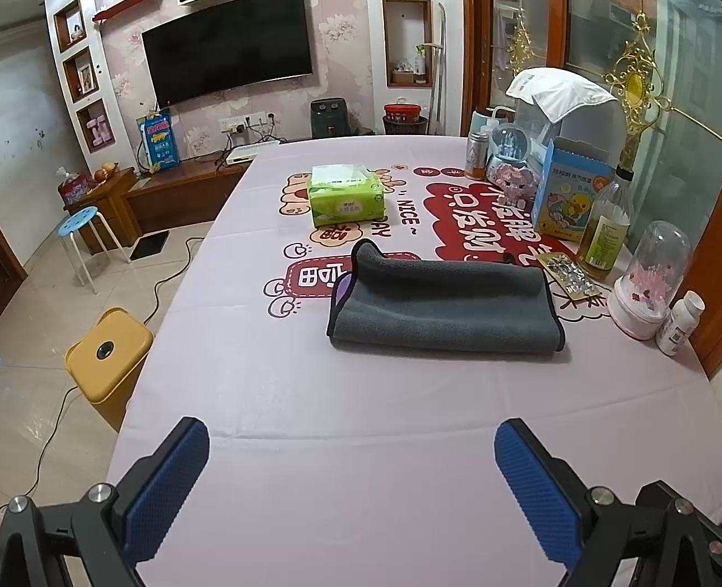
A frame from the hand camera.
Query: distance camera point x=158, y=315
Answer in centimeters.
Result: 152.4 cm
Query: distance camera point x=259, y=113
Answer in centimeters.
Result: 202.7 cm
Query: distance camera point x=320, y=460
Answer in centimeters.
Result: 31.1 cm
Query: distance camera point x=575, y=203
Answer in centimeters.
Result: 52.3 cm
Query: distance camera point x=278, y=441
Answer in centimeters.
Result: 32.7 cm
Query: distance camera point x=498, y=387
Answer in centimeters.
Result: 36.2 cm
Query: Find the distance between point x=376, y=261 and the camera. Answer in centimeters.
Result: 44.6 cm
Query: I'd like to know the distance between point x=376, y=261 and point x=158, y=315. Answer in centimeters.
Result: 151.2 cm
